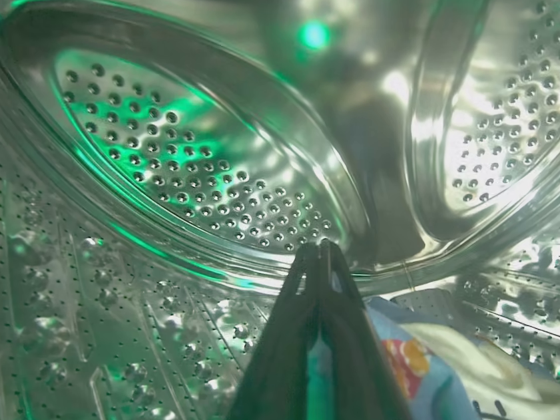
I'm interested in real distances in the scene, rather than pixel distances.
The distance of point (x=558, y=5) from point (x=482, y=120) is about 92 mm.
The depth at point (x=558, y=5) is 188 mm.
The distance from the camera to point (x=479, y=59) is 214 mm.
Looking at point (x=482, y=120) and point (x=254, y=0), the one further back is point (x=482, y=120).
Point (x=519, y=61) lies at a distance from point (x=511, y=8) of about 42 mm.
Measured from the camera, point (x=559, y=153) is 241 mm away.
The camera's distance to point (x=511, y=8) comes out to 190 mm.
